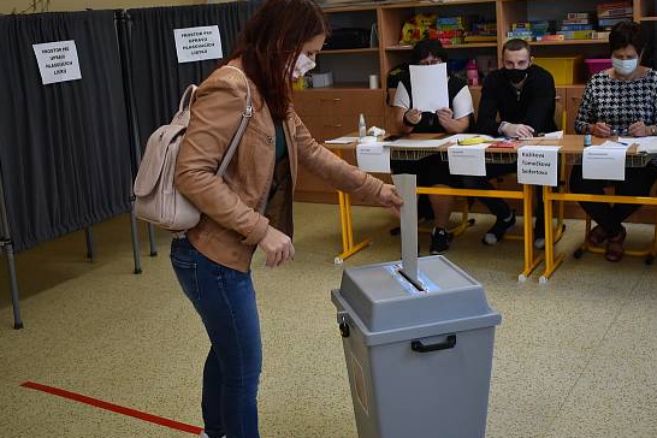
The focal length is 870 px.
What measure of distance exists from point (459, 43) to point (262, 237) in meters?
3.95

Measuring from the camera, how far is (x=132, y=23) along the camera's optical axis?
477 centimetres

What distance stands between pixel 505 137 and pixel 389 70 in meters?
1.60

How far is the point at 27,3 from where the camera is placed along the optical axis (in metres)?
5.59

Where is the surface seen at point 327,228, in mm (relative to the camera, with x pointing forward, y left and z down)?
(5586, 4, 57)

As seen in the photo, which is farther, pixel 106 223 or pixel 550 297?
pixel 106 223

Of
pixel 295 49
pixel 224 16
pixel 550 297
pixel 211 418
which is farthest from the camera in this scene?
pixel 224 16

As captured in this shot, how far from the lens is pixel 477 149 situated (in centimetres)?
431

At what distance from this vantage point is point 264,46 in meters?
2.21

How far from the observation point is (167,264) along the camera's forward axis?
5.07m

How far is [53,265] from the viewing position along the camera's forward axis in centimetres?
518

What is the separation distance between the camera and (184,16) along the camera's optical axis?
5.00m

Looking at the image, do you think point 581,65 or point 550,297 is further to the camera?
point 581,65

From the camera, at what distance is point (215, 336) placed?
2326mm

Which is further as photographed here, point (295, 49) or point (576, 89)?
point (576, 89)

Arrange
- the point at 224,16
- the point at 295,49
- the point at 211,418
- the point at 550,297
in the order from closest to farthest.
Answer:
the point at 295,49 < the point at 211,418 < the point at 550,297 < the point at 224,16

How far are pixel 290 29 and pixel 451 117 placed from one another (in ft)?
9.38

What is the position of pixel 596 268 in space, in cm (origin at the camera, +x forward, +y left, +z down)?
(446, -137, 26)

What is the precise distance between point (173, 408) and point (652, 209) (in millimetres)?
3257

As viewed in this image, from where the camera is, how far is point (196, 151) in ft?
7.01

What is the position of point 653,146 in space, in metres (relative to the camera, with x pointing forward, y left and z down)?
(4.04, -1.52, -0.34)

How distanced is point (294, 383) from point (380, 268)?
0.97 metres

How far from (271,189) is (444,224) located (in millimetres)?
2792
